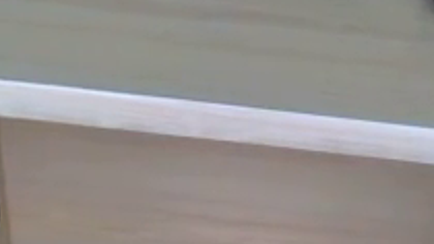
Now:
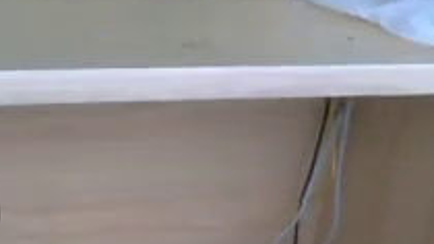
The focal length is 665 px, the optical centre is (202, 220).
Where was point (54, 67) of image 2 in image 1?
[378, 120]
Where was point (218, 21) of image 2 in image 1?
out of view
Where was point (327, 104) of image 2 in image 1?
out of view
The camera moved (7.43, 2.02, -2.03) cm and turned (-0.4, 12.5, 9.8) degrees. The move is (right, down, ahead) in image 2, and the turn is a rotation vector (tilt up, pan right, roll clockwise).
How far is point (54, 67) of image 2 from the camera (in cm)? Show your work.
Same point in image 1: (378, 120)
Lens distortion: small
Corrected for the turn = (378, 120) rotated by (0.4, -12.5, -9.8) degrees = (211, 103)
Shift in x = 211 - 54 = 157 px
Pixels from centre = 211 - 202 = 9 px
Depth = (focal length * move right - pixels from centre * move ahead) / shift = (665 * 7.43 - 9 * (-2.03)) / 157 = (4940.95 - (-18.27)) / 157 = 4959.22 / 157 = 31.6 cm
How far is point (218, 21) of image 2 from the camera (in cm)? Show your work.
Same point in image 1: out of view, so can't triangulate
Estimated depth ~ 38.3 cm
